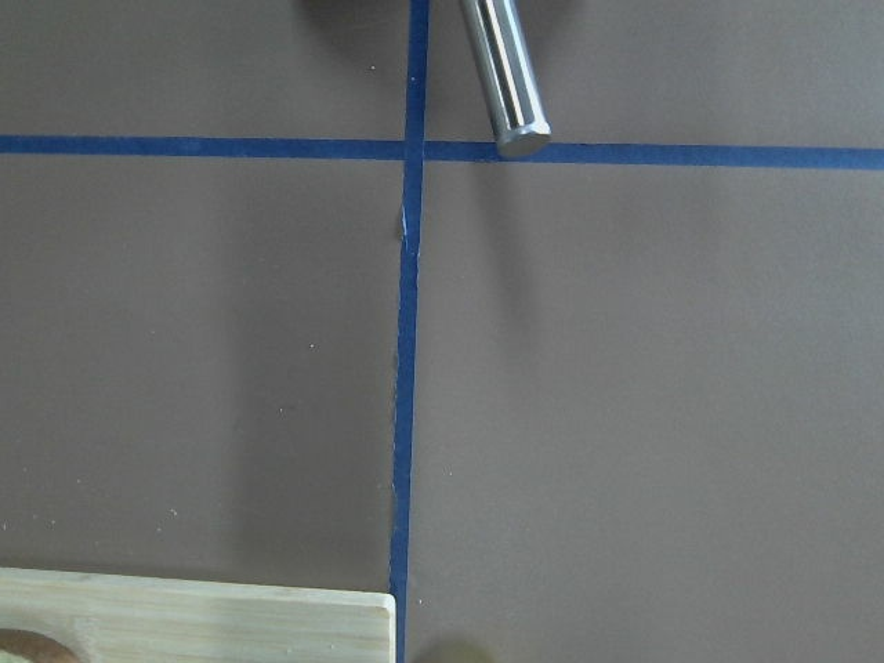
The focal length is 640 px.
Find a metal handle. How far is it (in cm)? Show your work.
Pixel: (502, 55)
Edges: (483, 80), (532, 68)
Size in the image = √((532 − 483)² + (80 − 68)²) = 50 px
Physical size ≈ 1.7 cm
Depth = focal length × physical size ÷ size in the image = 640 × 1.7 ÷ 50 = 21.8 cm
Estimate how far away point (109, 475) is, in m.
0.359
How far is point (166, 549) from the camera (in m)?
0.359
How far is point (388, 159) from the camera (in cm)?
33.1
